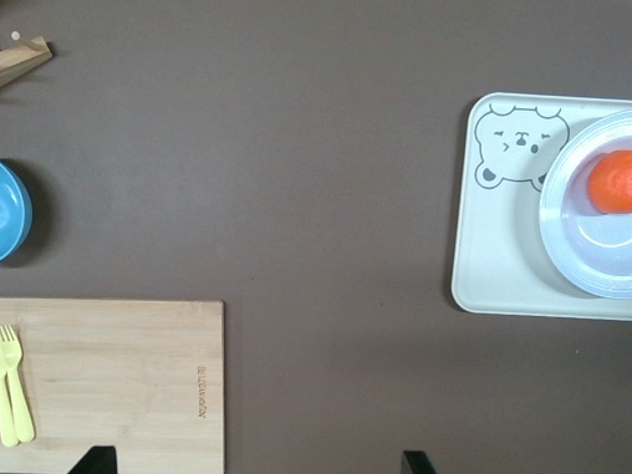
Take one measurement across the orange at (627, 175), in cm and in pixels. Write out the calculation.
True span ≈ 7.2 cm
Endpoints: (627, 151), (627, 213)
Apparent span = 213 - 151 = 62 px
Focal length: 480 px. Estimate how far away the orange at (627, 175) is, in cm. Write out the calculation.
Distance = focal length · true span / apparent span = 480 · 7.2 / 62 = 55.7 cm
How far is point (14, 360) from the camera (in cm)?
61.4
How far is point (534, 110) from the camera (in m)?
0.58
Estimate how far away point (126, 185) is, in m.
0.60
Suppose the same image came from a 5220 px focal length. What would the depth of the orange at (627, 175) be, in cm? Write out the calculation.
Distance = focal length · true span / apparent span = 5220 · 7.2 / 62 = 606.2 cm
